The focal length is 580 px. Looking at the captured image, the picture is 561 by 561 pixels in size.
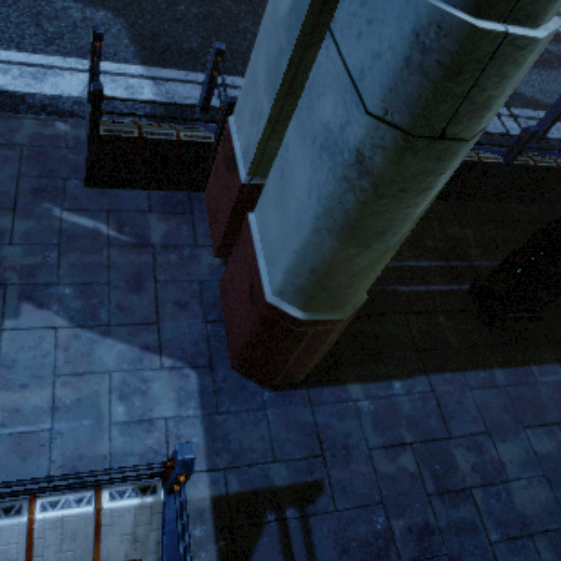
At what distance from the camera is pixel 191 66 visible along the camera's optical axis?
734 cm

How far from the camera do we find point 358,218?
11.0ft

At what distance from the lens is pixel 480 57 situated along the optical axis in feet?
8.04

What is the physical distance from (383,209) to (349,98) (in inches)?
26.8

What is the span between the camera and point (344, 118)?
121 inches

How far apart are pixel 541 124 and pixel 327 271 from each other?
564 centimetres

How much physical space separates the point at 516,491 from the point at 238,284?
3027mm

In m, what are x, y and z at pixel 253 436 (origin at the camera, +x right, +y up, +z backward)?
(-0.22, -1.21, -4.98)

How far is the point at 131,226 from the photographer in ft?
18.8

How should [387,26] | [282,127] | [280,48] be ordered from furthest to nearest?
[282,127]
[280,48]
[387,26]

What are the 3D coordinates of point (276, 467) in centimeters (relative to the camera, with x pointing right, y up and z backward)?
(-3, -142, -491)

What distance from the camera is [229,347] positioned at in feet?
16.9

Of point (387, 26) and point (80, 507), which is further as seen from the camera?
point (80, 507)

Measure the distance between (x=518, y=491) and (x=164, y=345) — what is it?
3.32 metres

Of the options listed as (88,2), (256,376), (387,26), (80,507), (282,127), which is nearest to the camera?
(387,26)

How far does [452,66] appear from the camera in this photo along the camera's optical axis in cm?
248

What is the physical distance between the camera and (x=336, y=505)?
4.89 metres

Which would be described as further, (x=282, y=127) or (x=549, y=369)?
(x=549, y=369)

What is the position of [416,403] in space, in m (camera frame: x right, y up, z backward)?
(1.25, -1.08, -5.59)

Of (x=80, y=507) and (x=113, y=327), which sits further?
(x=113, y=327)

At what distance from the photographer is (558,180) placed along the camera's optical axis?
7468 mm

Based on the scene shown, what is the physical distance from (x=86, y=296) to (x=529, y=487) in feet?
13.9

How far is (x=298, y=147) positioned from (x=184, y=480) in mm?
2065
